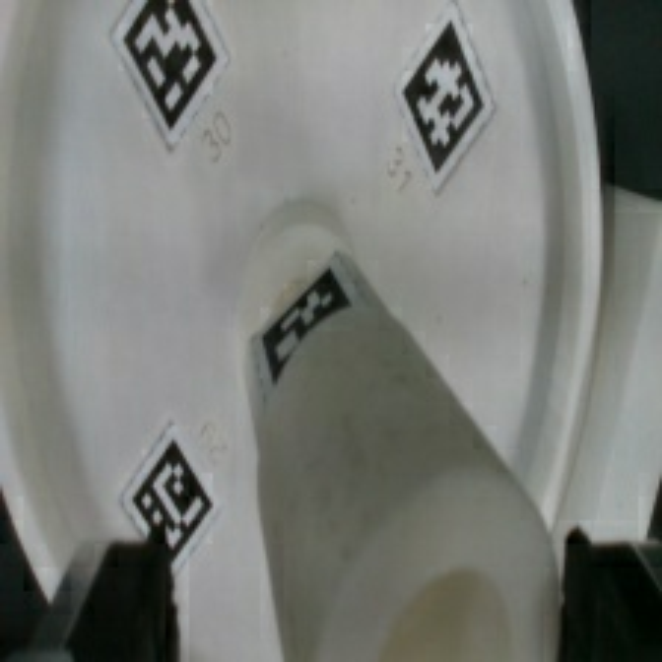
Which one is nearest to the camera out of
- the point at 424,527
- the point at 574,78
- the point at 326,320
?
the point at 424,527

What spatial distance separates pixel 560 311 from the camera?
0.171 meters

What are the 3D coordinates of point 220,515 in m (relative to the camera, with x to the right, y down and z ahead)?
(-0.042, 0.039, 0.171)

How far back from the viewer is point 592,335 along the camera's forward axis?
0.164m

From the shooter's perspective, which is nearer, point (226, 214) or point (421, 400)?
point (421, 400)

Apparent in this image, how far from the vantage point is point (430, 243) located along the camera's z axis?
164 mm

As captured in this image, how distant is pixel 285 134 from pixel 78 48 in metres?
0.063

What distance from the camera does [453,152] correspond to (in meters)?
0.159

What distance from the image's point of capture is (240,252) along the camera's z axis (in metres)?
0.156

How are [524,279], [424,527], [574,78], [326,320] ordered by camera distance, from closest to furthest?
[424,527], [326,320], [574,78], [524,279]

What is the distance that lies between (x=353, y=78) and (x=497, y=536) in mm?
106

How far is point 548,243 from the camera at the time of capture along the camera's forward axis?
0.552ft

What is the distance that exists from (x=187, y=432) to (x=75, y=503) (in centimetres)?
4.0

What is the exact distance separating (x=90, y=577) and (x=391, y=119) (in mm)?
117

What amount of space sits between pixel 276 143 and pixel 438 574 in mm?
107

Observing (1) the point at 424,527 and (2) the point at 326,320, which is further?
(2) the point at 326,320

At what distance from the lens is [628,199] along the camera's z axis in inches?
6.14

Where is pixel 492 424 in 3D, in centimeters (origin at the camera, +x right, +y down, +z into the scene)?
(6.0, 2.1, 17.8)

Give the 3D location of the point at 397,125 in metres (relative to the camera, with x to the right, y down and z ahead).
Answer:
(0.021, -0.038, 0.156)

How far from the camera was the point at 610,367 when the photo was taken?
160 millimetres

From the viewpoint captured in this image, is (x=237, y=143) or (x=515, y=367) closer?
(x=237, y=143)

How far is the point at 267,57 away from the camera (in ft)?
0.484

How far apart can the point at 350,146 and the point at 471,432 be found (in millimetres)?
95
